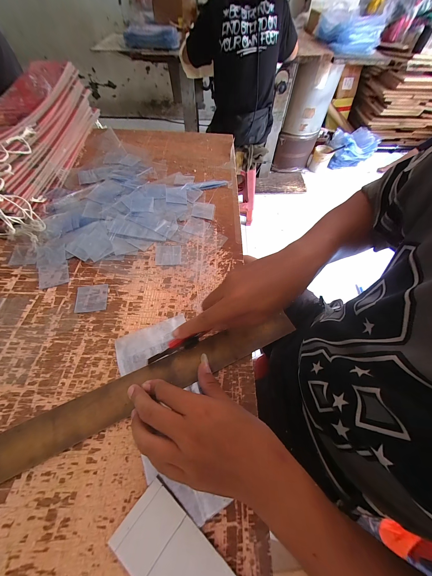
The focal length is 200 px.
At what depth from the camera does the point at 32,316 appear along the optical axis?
30.2 cm

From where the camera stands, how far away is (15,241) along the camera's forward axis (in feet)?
1.23

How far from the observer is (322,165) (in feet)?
7.12

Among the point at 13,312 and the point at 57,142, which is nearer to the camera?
the point at 13,312

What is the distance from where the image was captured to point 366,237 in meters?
0.31

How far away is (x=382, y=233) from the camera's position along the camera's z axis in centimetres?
29.9

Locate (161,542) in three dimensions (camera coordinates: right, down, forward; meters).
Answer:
(-0.052, 0.244, 0.191)

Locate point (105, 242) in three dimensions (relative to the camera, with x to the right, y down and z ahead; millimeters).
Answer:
(-206, -84, 371)

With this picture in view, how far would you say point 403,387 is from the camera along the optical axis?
0.19 metres

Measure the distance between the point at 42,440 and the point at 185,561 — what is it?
0.625 ft

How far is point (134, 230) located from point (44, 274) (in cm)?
16.8

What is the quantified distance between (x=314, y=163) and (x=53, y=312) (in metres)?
2.66

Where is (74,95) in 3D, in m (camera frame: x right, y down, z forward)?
(-0.411, -0.560, 0.579)

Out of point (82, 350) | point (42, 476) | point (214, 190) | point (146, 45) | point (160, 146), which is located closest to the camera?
point (42, 476)

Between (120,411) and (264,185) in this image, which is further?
(264,185)

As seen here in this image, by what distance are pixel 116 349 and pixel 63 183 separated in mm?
434

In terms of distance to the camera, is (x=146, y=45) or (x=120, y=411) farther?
(x=146, y=45)

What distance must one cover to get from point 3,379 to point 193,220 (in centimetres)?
38.6

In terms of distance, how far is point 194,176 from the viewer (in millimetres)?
511

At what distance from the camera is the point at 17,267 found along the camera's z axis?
346 millimetres

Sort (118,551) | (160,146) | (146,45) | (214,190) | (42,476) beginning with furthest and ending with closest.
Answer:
(146,45) → (160,146) → (214,190) → (42,476) → (118,551)

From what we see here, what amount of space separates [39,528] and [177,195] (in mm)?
521

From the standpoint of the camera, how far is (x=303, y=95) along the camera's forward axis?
1.62m
